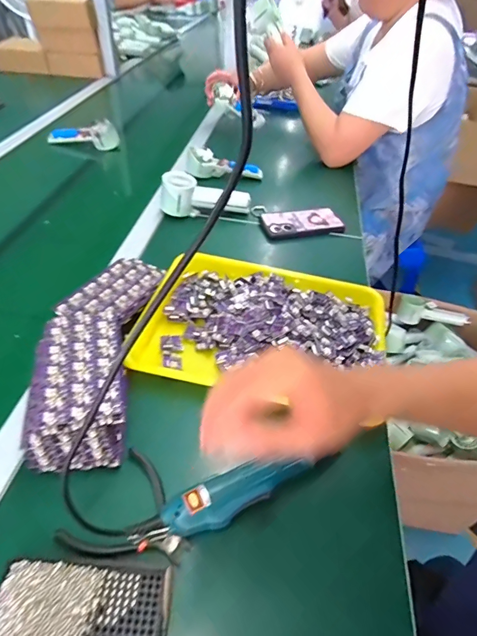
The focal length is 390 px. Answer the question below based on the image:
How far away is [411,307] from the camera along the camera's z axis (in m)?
1.036

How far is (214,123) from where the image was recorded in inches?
40.93

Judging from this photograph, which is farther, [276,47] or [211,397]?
[276,47]

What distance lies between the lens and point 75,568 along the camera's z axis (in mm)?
331

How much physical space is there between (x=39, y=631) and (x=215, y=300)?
1.327ft

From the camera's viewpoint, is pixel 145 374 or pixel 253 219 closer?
pixel 145 374

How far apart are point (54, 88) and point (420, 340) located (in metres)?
1.494

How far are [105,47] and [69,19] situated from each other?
0.126 metres

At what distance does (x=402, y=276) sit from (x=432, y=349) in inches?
13.94

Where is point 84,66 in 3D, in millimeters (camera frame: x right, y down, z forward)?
(-536, -878, 1349)

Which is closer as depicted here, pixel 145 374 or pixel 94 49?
pixel 145 374

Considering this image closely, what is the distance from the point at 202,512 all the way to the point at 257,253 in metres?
0.547

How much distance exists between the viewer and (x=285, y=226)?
0.746 meters

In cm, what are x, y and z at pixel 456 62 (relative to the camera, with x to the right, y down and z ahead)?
(46.1, -54.1, 81.8)

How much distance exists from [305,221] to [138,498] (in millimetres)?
572

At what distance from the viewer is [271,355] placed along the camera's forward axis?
27.5cm

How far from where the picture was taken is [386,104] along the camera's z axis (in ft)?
2.852

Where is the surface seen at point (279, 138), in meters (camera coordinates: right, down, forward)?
(0.159, -0.698, 1.506)

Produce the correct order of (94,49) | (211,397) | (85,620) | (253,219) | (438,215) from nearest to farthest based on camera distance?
(211,397)
(85,620)
(253,219)
(94,49)
(438,215)

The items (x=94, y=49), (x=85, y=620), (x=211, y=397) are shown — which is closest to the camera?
(x=211, y=397)

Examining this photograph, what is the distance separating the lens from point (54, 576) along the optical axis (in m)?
0.323

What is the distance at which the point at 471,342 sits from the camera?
3.616 ft

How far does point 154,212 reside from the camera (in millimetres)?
731
